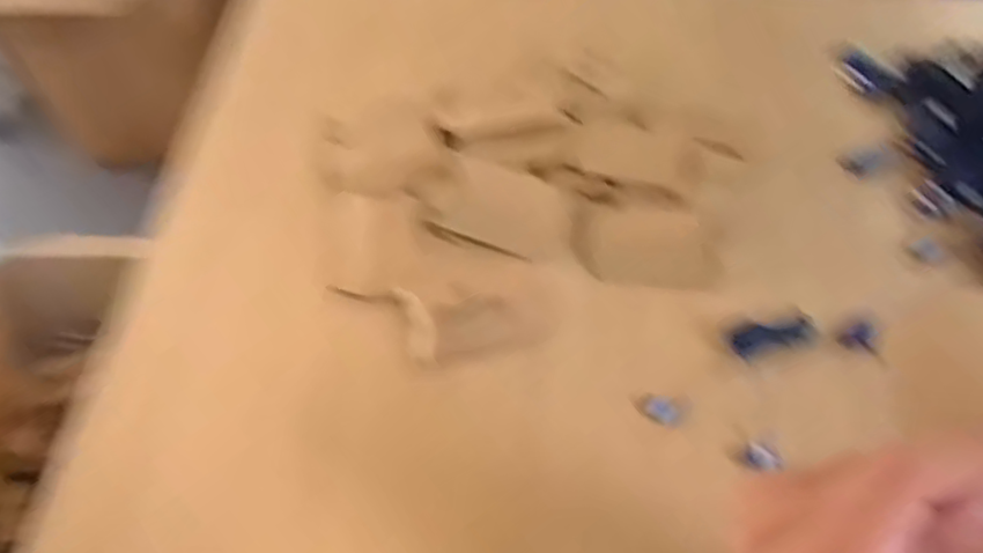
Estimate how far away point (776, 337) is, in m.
0.454
